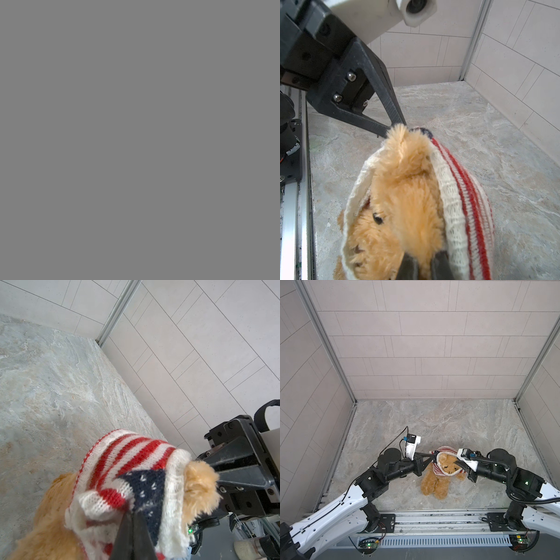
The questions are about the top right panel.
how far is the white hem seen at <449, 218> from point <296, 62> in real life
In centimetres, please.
15.2 centimetres.
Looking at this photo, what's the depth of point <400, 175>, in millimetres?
94 millimetres.
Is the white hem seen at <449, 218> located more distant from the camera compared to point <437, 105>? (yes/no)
No.
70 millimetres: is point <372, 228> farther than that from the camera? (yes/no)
Yes.
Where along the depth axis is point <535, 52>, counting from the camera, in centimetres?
57.0 centimetres.
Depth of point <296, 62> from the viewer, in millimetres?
126 millimetres.
